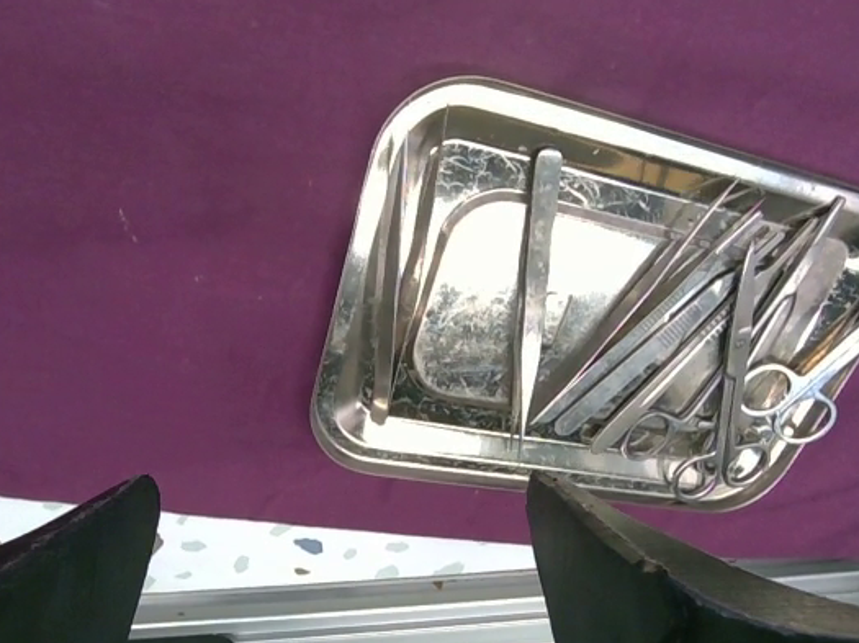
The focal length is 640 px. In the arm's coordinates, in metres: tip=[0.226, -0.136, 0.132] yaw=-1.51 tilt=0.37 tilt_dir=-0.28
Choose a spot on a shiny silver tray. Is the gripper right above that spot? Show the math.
Shiny silver tray: pixel (638, 182)
Spot straight below the gripper: (315, 295)
Gap right in the image ≈ 0.129 m
Gap up in the image ≈ 0.041 m
Image right, in the arm's axes = (cos(yaw), sin(yaw)) = (cos(-1.51), sin(-1.51)) = (0.061, -0.998)
Image up, in the arm's axes = (-sin(yaw), cos(yaw)) = (0.998, 0.061)
Move = gap right · image right + gap up · image up = 0.129 · (0.061, -0.998) + 0.041 · (0.998, 0.061) = (0.049, -0.126) m
New position = tip + move = (0.226, -0.136) + (0.049, -0.126) = (0.275, -0.262) m
Length of the move = √(0.049² + (-0.126)²) = 0.135 m
Lined up (within 0.02 m)? 0.135 ≥ 0.02, so no
